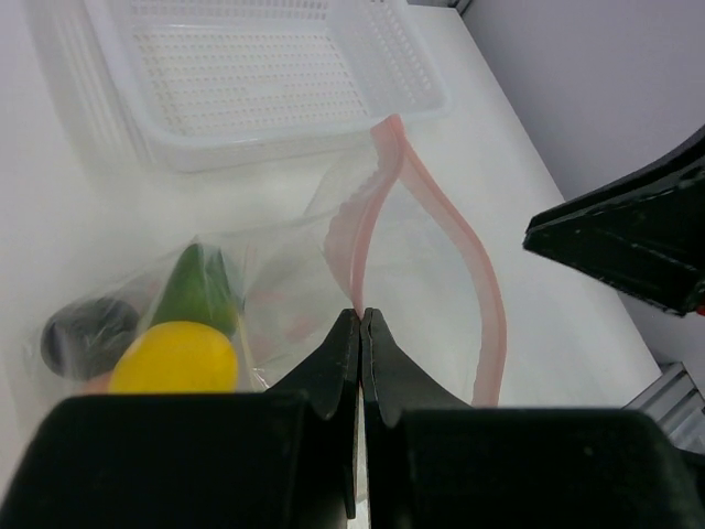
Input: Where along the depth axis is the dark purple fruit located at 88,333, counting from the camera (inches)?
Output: I'd say 13.7 inches.
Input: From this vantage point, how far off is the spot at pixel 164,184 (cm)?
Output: Roughly 42.7 centimeters.
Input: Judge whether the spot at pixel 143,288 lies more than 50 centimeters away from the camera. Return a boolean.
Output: False
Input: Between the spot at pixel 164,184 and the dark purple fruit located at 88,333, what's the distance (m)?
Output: They're about 0.160 meters apart.
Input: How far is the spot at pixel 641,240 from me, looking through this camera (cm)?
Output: 20.3 centimeters or so.
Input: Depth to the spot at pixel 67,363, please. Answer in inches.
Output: 13.2 inches, roughly.
